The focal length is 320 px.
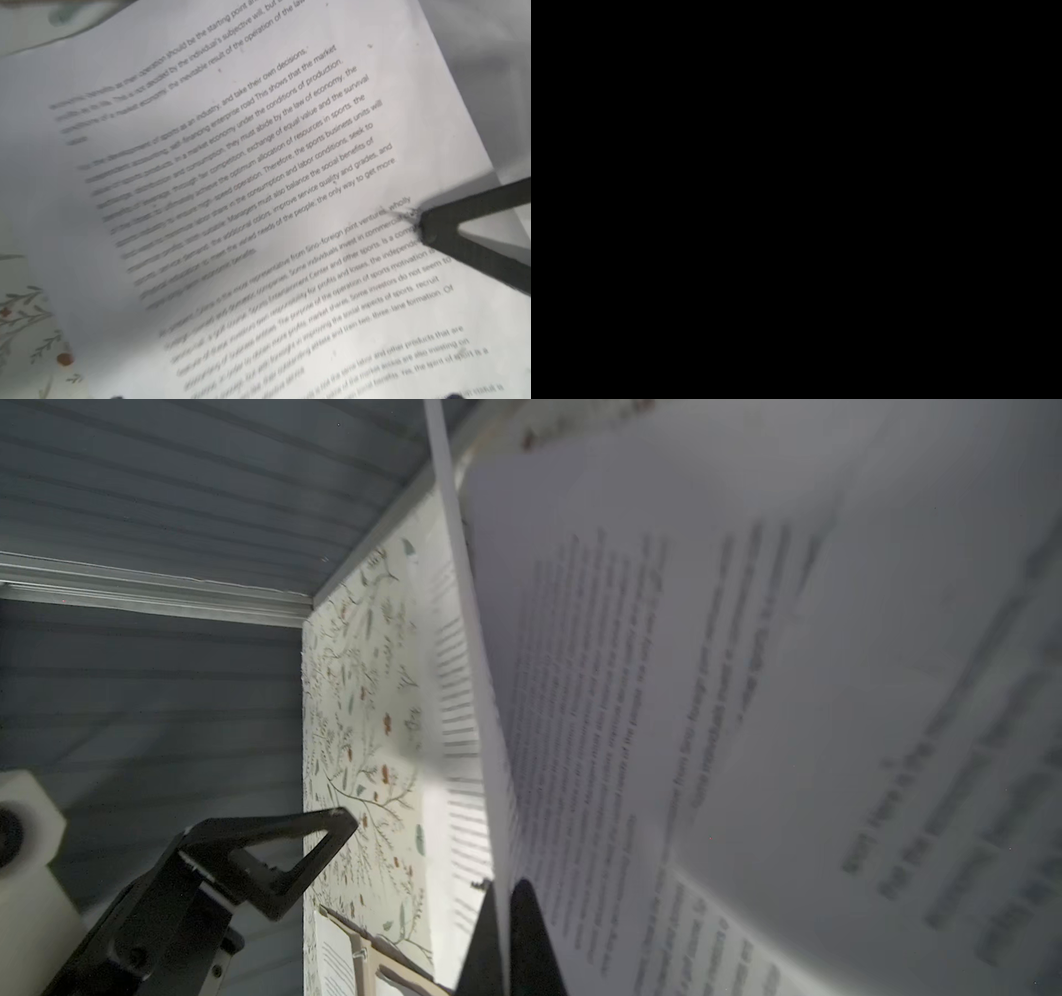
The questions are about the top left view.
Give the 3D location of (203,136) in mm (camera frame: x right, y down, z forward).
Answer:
(-32, -30, 173)

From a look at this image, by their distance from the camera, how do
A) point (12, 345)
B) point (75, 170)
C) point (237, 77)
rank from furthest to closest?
point (237, 77) → point (75, 170) → point (12, 345)

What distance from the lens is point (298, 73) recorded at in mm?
176

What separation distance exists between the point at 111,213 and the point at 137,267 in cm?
2.7

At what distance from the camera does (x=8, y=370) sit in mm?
127

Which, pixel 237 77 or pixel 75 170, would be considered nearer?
pixel 75 170

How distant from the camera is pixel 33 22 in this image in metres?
0.173

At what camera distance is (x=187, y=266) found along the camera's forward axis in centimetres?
15.5

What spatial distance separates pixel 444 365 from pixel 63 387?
187 millimetres

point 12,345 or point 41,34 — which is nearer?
point 12,345

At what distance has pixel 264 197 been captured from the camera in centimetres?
17.0

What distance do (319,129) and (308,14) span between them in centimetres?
5.6

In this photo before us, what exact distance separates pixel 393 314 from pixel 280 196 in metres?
0.087

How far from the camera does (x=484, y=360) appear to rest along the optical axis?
0.162 metres

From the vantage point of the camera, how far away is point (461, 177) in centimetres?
16.0

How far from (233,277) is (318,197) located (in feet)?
0.196

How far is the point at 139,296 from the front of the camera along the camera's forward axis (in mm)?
147

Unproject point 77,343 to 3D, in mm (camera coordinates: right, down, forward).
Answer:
(-80, 58, 135)

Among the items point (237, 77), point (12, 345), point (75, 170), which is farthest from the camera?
point (237, 77)

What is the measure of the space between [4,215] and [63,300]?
4.2cm

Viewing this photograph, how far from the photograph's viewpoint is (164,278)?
0.152 metres

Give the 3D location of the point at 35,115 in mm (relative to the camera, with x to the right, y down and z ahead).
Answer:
(-107, -36, 159)
